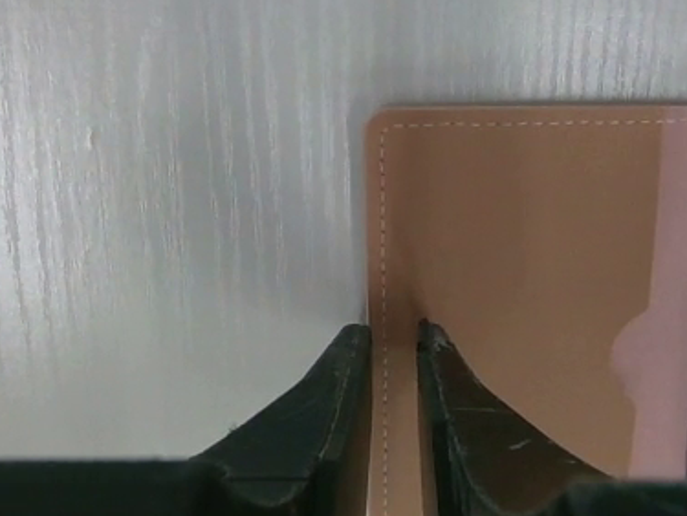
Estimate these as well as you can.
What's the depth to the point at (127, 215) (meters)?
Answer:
Around 0.15 m
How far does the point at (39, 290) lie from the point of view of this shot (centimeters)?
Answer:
Around 15 cm
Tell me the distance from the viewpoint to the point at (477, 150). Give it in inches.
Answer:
Around 6 in
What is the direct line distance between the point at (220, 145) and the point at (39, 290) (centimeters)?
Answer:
Around 5 cm
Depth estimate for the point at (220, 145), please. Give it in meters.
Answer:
Around 0.14 m
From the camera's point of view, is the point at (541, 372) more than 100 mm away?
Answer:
Yep
